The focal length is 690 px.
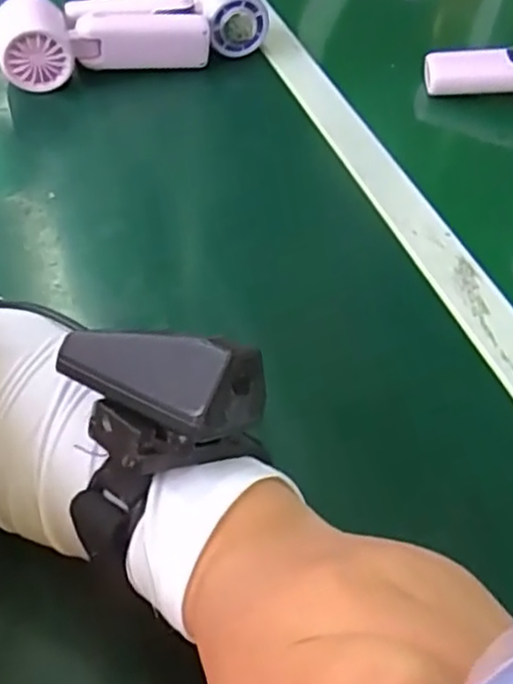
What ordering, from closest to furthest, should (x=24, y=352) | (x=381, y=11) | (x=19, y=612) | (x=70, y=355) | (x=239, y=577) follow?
(x=239, y=577) < (x=70, y=355) < (x=24, y=352) < (x=19, y=612) < (x=381, y=11)

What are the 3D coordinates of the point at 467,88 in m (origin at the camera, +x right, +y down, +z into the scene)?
(0.184, -0.220, 0.590)

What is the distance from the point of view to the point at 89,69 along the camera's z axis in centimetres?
56.1

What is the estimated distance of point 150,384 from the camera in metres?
0.22

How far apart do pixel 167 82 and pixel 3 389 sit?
0.40m

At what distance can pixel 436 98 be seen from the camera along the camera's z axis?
596 millimetres

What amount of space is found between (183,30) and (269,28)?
86mm

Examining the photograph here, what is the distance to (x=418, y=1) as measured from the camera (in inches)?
33.31

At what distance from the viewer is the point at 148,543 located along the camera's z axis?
0.728 feet

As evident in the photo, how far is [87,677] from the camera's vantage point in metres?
0.32

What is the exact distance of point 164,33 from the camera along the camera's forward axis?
0.54m

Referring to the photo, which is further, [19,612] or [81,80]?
[81,80]

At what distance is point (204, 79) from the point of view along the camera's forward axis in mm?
595

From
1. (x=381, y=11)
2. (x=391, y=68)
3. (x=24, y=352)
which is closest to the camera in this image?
(x=24, y=352)

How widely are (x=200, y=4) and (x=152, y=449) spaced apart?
18.82 inches

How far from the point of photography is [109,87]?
0.57 meters

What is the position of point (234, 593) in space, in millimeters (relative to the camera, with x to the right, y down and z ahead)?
(-6, 73, 205)

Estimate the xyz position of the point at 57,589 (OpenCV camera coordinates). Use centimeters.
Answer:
(-9.0, 11.1, 31.8)

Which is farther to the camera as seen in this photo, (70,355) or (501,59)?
(501,59)

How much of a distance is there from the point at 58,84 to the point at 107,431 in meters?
0.41

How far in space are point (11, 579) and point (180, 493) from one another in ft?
0.45

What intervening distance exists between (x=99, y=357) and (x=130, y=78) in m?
0.42
